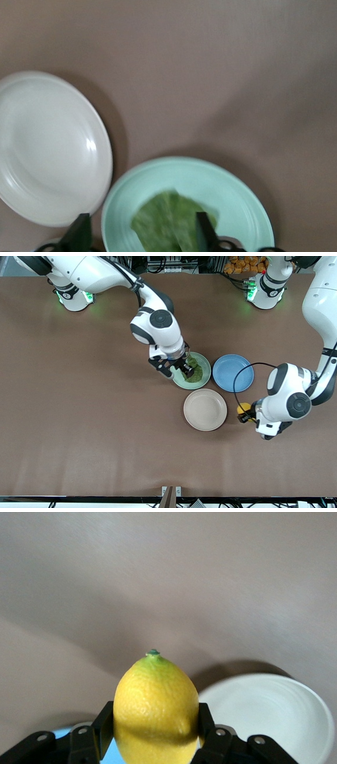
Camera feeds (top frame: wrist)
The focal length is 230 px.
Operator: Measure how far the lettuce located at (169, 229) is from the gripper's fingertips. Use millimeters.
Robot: 98 mm.
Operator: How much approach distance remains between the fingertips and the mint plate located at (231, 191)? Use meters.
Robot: About 0.079 m, forward only.
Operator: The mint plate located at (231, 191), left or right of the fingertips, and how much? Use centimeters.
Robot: Approximately 9.0 cm to the right.
